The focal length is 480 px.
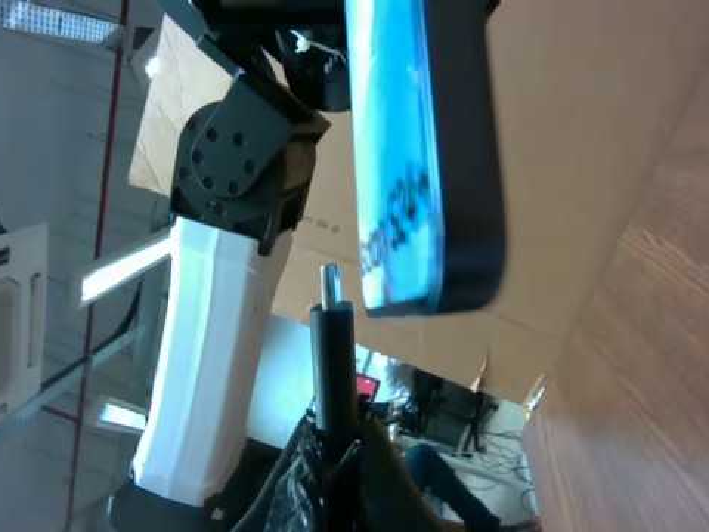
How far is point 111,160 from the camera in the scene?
10.777 feet

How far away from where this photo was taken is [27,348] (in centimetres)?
233.2

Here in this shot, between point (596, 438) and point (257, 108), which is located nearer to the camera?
point (257, 108)

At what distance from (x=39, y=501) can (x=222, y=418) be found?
4760 millimetres

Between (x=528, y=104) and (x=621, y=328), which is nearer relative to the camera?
(x=621, y=328)

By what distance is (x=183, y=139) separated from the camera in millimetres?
246

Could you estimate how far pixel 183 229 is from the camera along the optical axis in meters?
0.257

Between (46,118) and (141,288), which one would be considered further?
(141,288)

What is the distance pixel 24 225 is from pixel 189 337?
11.061 ft

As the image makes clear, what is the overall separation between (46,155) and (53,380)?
4.898ft

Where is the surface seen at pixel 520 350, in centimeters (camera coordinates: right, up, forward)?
(30.1, -15.4, 86.8)

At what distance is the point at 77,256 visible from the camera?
3.470 meters

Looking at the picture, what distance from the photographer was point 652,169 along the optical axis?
0.714 m

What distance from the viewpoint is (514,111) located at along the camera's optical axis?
0.729m

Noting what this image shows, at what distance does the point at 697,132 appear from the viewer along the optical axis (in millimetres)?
624

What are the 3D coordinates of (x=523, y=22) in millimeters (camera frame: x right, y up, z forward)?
(244, 351, 687)

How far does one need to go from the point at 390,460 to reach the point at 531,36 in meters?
0.760

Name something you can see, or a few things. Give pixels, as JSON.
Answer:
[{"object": "phone", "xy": [411, 148]}, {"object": "charger", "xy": [327, 333]}]
